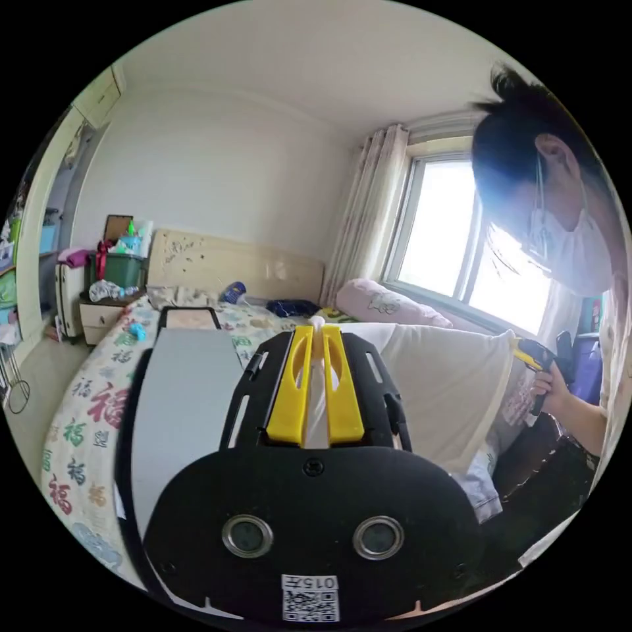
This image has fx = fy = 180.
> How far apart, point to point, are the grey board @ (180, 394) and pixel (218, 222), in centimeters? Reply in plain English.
The straight-line distance between the grey board @ (180, 394) and pixel (218, 222) is 217.4 centimeters.
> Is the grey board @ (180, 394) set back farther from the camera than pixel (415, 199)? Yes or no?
no
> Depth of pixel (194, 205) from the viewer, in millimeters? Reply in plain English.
Pixel (194, 205) has a depth from the camera of 1730 millimeters.
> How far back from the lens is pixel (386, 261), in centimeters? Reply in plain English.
The depth of pixel (386, 261) is 220.5 centimeters.
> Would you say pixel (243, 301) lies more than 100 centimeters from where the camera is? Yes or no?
yes
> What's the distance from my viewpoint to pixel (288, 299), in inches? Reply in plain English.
The distance between the lens and pixel (288, 299) is 102.5 inches.
